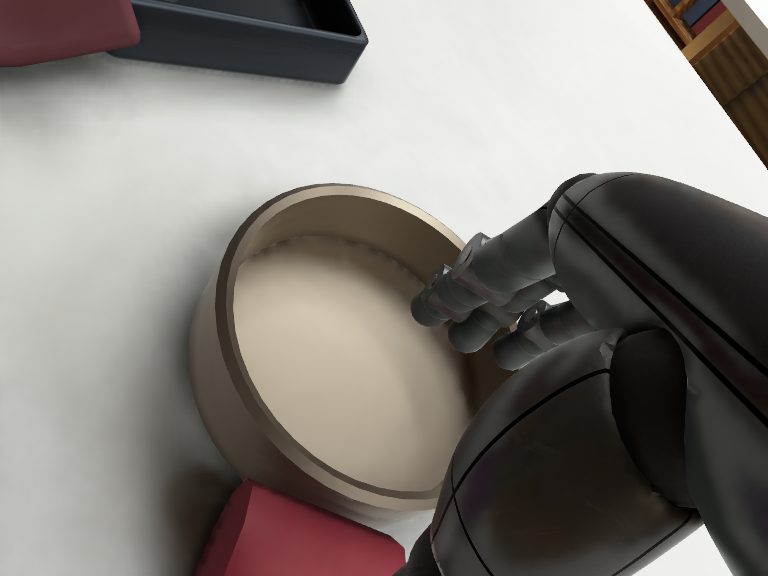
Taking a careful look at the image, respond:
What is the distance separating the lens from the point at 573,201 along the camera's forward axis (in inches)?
4.98

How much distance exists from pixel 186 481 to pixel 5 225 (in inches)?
5.85

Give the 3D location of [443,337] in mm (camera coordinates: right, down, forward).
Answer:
(38, 31, 366)

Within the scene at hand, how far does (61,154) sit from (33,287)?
8.2 centimetres

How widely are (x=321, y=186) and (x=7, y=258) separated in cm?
15.4

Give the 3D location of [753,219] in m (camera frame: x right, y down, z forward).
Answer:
(0.059, -0.011, 0.092)

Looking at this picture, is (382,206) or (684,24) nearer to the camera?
(382,206)

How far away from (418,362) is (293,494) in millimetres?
120

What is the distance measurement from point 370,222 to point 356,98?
0.501 ft

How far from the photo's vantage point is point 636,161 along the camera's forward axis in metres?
0.660

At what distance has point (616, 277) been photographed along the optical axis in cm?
10.0

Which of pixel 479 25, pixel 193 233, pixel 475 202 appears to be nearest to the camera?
pixel 193 233

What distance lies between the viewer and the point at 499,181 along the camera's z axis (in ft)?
1.642

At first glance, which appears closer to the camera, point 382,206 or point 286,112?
point 382,206

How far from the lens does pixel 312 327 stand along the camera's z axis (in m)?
0.321

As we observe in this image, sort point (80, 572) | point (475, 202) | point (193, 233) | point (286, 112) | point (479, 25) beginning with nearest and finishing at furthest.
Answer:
point (80, 572), point (193, 233), point (286, 112), point (475, 202), point (479, 25)

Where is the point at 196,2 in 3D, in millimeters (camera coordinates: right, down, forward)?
(-133, -202, 408)

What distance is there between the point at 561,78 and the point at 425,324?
0.539 meters

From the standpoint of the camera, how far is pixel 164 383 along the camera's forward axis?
10.78 inches

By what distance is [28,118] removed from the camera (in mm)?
307

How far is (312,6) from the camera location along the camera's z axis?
47.0 cm

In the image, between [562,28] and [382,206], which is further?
[562,28]

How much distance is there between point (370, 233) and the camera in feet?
1.188
